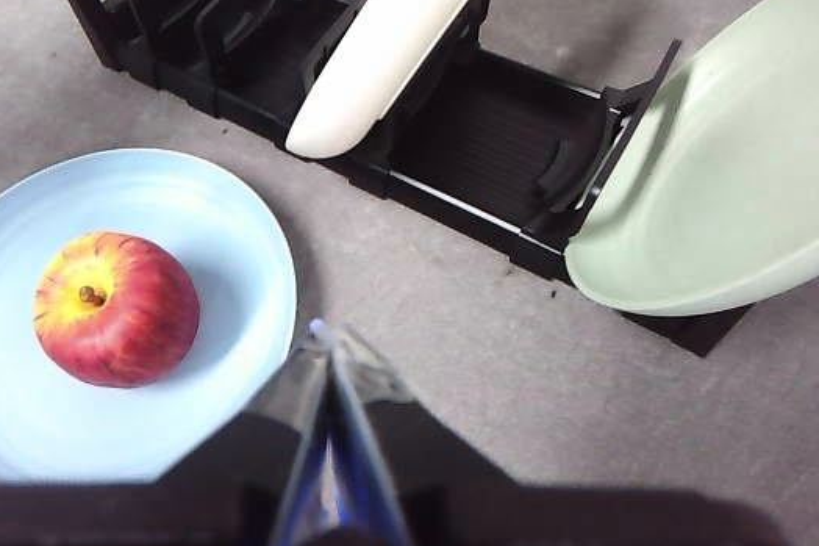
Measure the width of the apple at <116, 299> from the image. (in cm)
About 7.2 centimetres.
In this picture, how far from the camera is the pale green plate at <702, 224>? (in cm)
About 30.8 centimetres.
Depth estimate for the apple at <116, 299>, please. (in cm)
About 30.0 centimetres.
